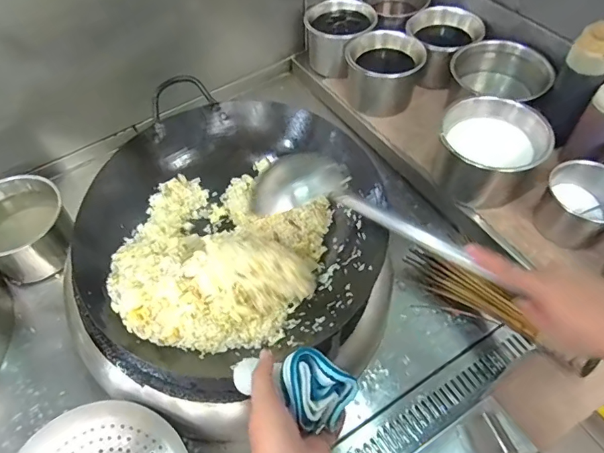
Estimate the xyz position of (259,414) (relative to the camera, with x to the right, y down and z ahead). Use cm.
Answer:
(-4.1, 17.9, 41.9)

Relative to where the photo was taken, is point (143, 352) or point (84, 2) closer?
point (143, 352)

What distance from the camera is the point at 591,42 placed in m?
0.707

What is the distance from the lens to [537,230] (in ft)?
2.468

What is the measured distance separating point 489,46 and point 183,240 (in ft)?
2.200

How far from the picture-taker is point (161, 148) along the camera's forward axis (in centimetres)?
71.5

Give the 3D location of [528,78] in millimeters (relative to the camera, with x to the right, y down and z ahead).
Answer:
(422, -277, 851)

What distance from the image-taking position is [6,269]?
751 millimetres

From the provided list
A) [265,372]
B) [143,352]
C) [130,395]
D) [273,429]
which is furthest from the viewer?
[130,395]

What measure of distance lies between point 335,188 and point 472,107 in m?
0.341

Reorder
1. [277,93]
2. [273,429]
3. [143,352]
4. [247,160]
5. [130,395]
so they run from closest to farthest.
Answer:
[273,429], [143,352], [130,395], [247,160], [277,93]

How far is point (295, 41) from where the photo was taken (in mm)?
1051

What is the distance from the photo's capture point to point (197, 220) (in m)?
0.722

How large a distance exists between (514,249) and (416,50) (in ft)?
1.418

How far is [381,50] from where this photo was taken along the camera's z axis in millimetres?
916

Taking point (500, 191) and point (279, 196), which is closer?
point (279, 196)

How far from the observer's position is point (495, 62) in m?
0.870

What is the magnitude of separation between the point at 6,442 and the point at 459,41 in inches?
43.68

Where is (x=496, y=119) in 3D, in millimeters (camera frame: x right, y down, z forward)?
(327, -181, 767)

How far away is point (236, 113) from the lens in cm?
72.9

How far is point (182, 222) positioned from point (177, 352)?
0.221m

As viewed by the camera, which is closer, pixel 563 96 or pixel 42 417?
pixel 42 417

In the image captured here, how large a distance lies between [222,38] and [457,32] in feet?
1.632
